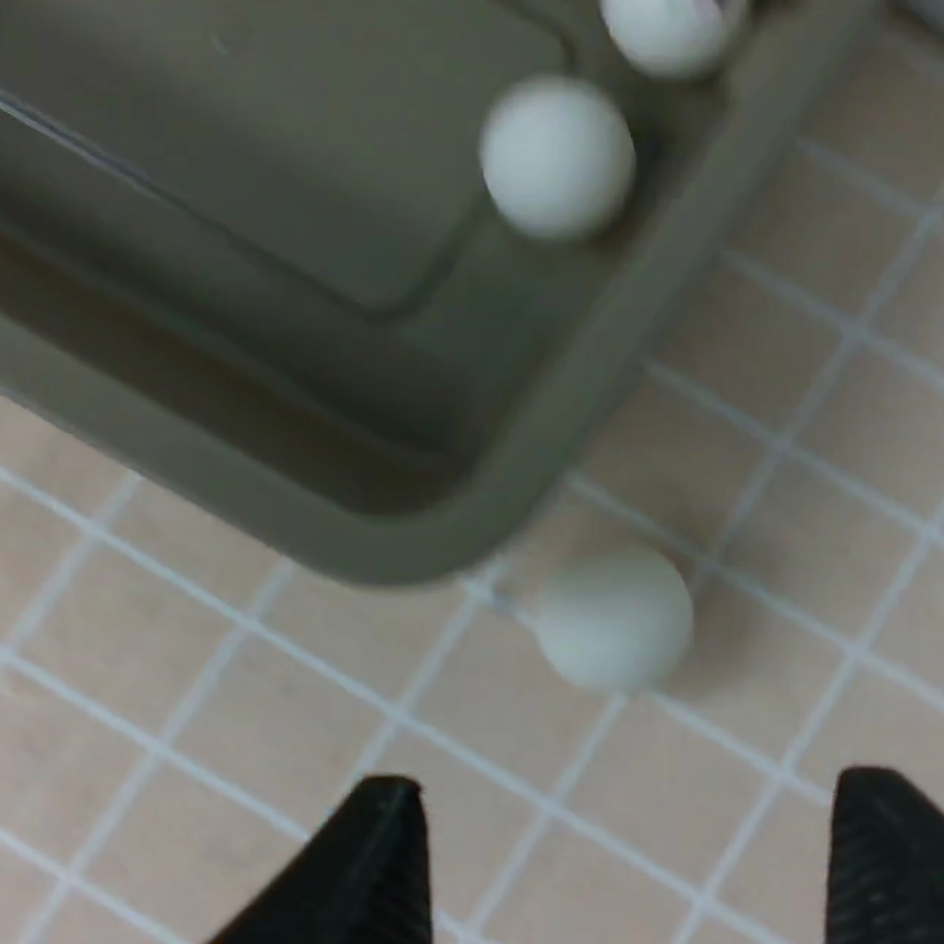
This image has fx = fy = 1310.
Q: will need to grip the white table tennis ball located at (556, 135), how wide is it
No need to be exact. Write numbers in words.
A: four centimetres
